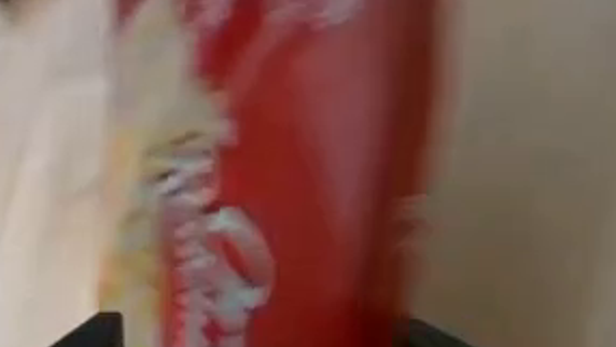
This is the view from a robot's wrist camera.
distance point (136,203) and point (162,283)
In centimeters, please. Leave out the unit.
2.1

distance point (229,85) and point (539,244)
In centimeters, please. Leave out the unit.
7.7

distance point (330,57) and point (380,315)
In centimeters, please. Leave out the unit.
3.7

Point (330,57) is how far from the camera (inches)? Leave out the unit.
4.1

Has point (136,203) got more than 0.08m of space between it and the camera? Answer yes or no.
Yes.

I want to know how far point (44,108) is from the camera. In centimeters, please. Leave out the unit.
24.3

